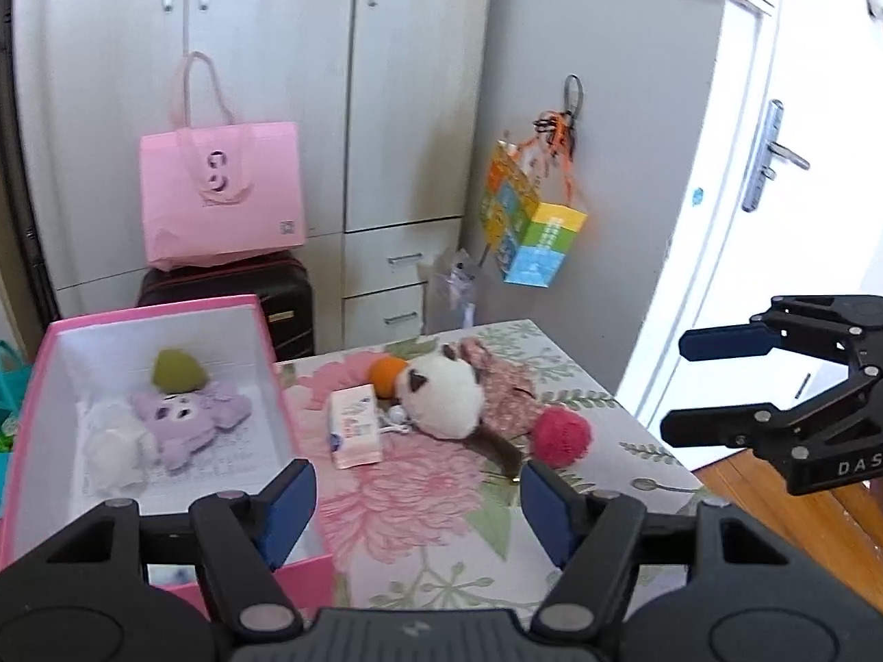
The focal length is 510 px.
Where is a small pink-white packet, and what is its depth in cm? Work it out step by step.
Pixel: (354, 427)
Edge pixels: (328, 430), (380, 423)
Size in pixels = sqrt((380 - 328)^2 + (430 - 423)^2) = 52 px
True size ≈ 4.7 cm
Distance = focal length * true size / size in pixels = 510 * 4.7 / 52 = 46.1 cm
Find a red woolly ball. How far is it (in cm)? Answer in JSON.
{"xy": [560, 435], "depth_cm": 45.1}
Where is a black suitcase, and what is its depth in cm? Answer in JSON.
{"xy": [287, 291], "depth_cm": 96.1}
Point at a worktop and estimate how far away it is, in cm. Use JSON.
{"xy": [605, 408], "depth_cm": 54.6}
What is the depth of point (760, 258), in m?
0.86
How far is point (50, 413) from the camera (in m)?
0.35
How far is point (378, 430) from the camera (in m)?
0.48
